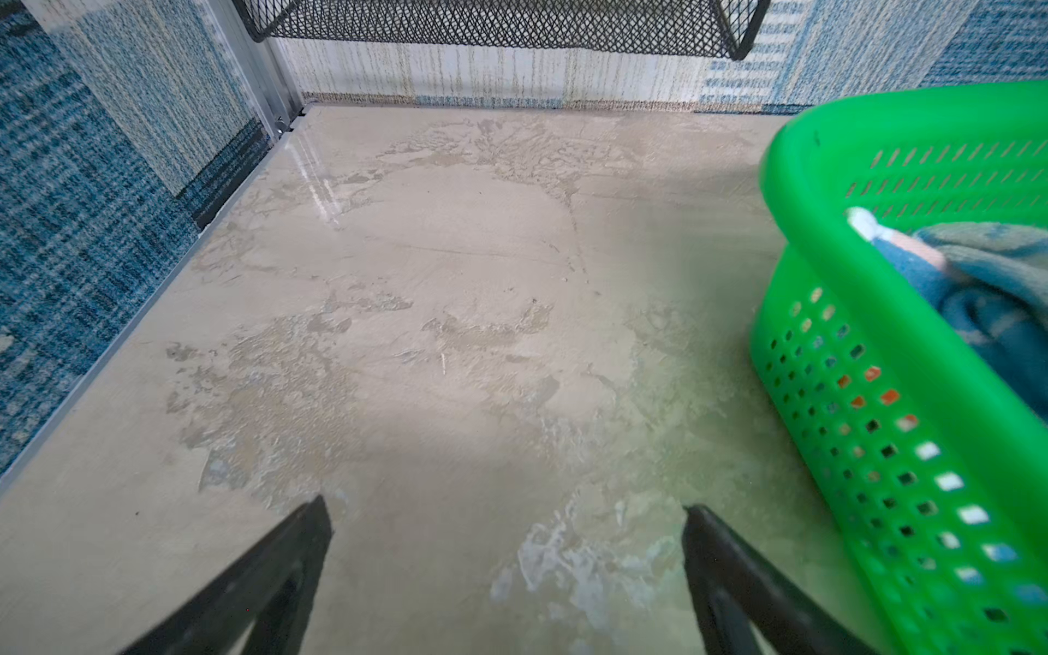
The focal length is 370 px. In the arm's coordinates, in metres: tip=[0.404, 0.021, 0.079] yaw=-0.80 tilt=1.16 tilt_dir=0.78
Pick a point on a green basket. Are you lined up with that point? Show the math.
Green basket: pixel (922, 444)
Spot straight below the gripper: (506, 569)
Gap right in the picture ~ 0.119 m
Gap up in the picture ~ 0.017 m
Picture right, in the arm's axes = (cos(yaw), sin(yaw)) = (cos(-0.80), sin(-0.80)) = (0.697, -0.717)
Picture up, in the arm's axes = (-sin(yaw), cos(yaw)) = (0.717, 0.697)
Move = gap right * picture right + gap up * picture up = 0.119 * (0.697, -0.717) + 0.017 * (0.717, 0.697) = (0.095, -0.073) m
Target = tip + move = (0.404, 0.021) + (0.095, -0.073) = (0.499, -0.052) m
Distance to move = sqrt(0.095**2 + (-0.073)**2) = 0.120 m
Lined up (within 0.02 m)? 0.120 >= 0.02, so no
